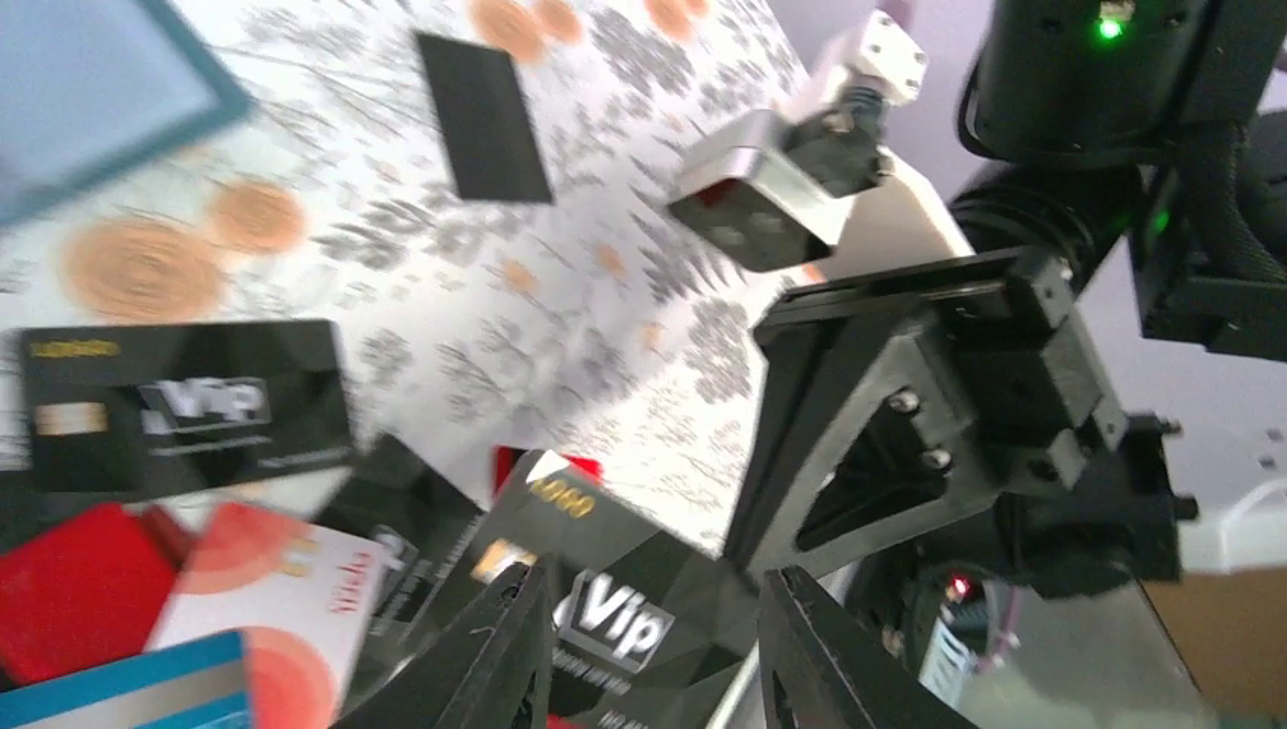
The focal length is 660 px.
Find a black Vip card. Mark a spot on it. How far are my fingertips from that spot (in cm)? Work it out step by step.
Where the fingertips would meet: at (659, 600), depth ≈ 9.5 cm
Black Vip card: at (185, 409), depth ≈ 20.0 cm
Ahead = object depth − fingertip depth = 20.0 − 9.5 = 10.5 cm
Right of the fingertips ≈ -14.3 cm
Down from the fingertips ≈ -2.0 cm
Straight-line distance = √(ahead² + right² + down²) = √(10.5² + (-14.3)² + (-2.0)²) = 17.9 cm
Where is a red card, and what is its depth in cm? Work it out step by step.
Position in the image: (87, 577)
Edges: (44, 533), (110, 661)
Apparent span = √((110 − 44)² + (661 − 533)²) = 144 px
Physical span ≈ 3.8 cm
Depth = focal length × physical span ÷ apparent span = 660 × 3.8 ÷ 144 = 17.4 cm
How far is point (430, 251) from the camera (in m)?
0.272
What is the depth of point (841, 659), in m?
0.064
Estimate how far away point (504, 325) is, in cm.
28.6
